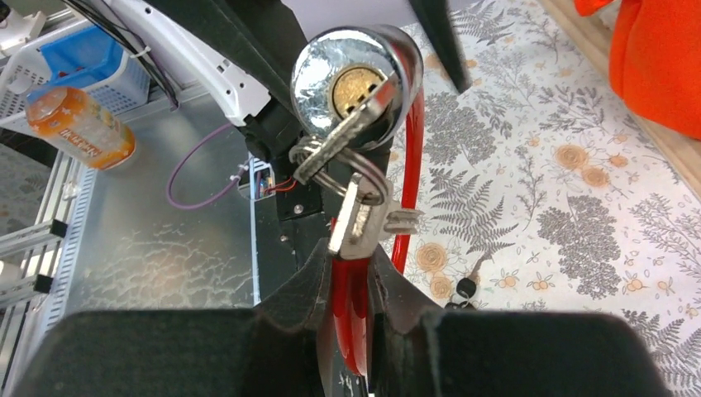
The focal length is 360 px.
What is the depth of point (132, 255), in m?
0.59
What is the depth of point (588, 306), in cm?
39.8
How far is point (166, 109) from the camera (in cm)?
75.8
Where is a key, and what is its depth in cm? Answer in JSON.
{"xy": [343, 141], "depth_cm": 9.5}
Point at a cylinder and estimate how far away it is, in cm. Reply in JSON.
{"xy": [356, 82], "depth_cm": 9.7}
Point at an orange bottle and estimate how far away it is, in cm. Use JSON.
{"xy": [78, 125], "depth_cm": 60.9}
